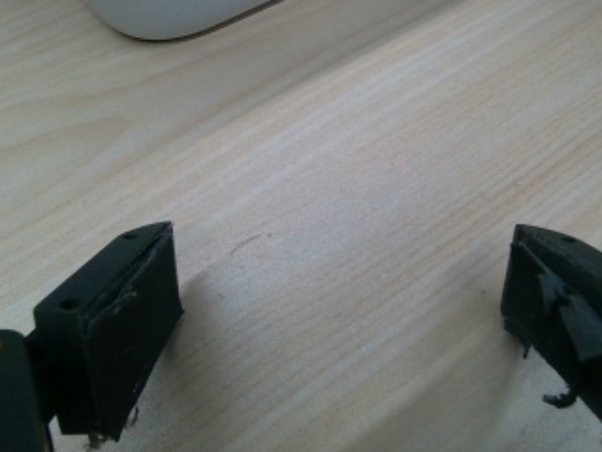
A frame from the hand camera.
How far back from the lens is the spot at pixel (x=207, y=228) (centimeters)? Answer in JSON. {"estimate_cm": 11.0}
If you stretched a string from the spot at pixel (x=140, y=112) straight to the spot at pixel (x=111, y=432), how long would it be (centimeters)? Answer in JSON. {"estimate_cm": 9.8}
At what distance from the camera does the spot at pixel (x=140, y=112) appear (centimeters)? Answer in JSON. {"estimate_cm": 13.0}
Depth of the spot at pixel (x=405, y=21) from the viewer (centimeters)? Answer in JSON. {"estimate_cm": 15.1}
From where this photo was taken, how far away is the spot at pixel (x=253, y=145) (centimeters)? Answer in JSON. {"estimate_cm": 12.4}
